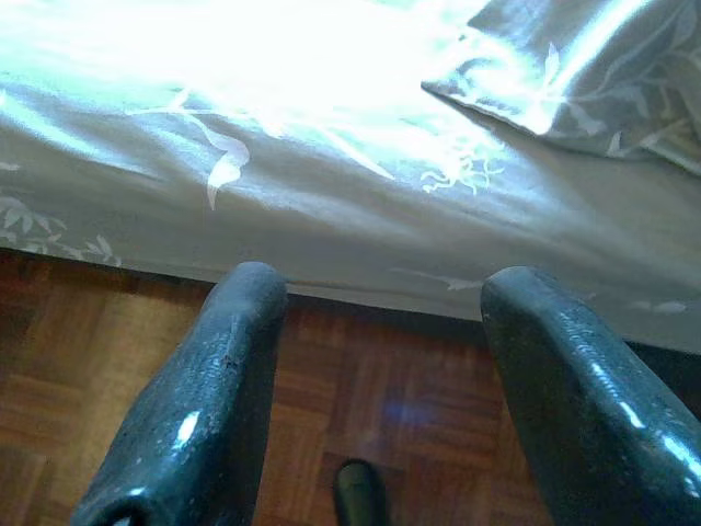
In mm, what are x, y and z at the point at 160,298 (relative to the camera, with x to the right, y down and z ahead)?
(-323, 60, 734)

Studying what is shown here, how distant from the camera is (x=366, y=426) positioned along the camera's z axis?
669 millimetres

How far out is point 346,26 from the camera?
32.9 centimetres

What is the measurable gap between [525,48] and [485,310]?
0.868 ft

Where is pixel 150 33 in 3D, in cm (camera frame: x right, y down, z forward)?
(-15.5, -17.7, 33.3)

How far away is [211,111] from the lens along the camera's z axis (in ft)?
1.04

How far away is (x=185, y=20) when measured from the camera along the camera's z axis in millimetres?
335

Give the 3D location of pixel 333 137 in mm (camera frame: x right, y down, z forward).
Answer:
(-13, -88, 306)

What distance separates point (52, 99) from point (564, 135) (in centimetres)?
36.8

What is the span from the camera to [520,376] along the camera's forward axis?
8.5 cm

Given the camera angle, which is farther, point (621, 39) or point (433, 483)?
point (433, 483)

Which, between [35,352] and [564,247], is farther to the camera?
[35,352]

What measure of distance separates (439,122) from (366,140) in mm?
53

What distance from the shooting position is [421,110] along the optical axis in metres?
0.31

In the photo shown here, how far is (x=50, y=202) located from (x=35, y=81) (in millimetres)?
102

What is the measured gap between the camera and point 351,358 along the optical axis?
0.69 metres

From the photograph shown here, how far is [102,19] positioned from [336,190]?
0.23 meters

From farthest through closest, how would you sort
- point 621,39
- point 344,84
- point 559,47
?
point 344,84 → point 559,47 → point 621,39

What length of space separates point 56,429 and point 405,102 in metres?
0.74

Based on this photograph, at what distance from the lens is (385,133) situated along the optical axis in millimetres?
304

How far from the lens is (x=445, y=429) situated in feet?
2.17

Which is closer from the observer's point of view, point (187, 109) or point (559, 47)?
point (559, 47)

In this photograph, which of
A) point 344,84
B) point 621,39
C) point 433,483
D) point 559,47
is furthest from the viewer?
point 433,483
